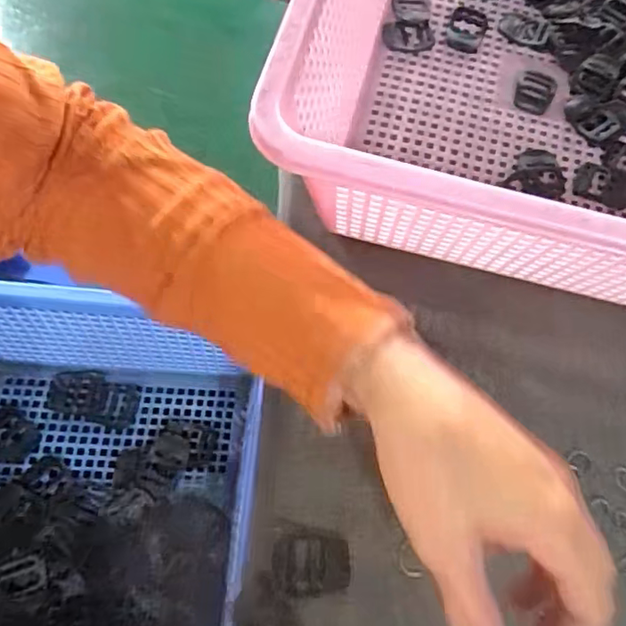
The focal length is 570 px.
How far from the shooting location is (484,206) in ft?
0.743

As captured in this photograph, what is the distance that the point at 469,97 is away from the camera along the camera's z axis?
0.399 metres

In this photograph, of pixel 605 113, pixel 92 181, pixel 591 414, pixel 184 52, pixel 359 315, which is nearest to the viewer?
pixel 359 315

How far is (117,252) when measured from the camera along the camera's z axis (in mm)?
275

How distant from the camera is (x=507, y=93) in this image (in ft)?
1.307

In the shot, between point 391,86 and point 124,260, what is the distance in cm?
23.9

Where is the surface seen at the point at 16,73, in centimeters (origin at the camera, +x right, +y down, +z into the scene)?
(-12.4, -10.2, 24.5)

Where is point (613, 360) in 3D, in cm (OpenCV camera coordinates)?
(18.3, 2.8, 33.0)

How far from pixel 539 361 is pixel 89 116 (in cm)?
27.7

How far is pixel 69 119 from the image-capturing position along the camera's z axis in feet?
0.883

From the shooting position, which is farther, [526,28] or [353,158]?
[526,28]

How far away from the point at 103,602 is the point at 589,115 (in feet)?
1.555

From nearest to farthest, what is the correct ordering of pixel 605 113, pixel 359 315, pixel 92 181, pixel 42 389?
pixel 359 315
pixel 92 181
pixel 605 113
pixel 42 389

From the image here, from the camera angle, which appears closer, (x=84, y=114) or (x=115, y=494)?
(x=84, y=114)

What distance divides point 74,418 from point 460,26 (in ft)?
1.372

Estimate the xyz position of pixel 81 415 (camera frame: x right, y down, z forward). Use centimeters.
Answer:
(-16.7, 7.3, 44.5)

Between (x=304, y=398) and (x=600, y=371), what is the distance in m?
0.195

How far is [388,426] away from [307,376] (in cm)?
4.0

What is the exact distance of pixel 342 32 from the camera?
1.624 ft

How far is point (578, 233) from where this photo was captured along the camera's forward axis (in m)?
0.225

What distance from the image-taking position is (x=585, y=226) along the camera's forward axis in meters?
0.222

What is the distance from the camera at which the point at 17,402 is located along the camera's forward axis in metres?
0.449

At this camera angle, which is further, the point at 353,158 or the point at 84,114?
the point at 84,114
